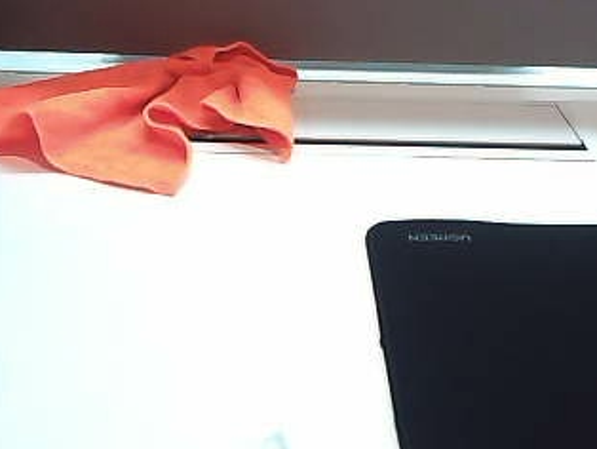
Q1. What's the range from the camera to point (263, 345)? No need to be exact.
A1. Approximately 41 centimeters

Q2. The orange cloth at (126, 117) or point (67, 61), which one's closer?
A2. The orange cloth at (126, 117)

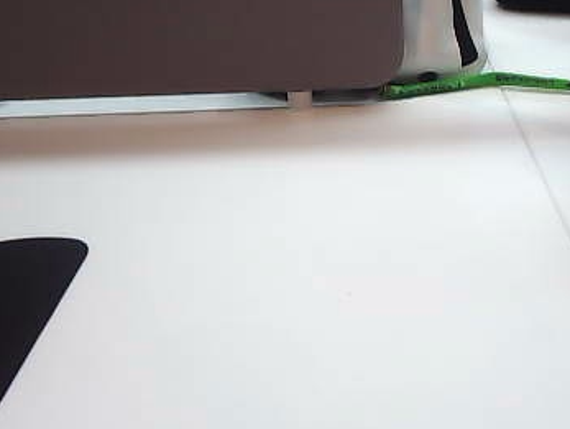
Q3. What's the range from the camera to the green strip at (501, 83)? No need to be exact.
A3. Approximately 73 centimeters

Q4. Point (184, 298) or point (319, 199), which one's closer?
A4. Point (184, 298)

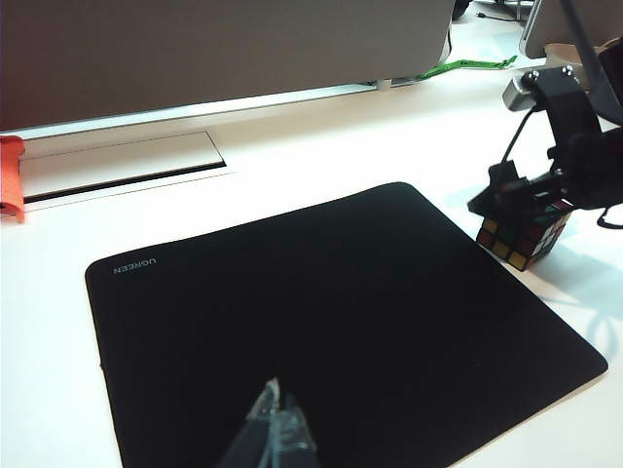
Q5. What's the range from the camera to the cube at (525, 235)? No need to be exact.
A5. Approximately 42 centimeters

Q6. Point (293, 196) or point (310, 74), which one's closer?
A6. Point (293, 196)

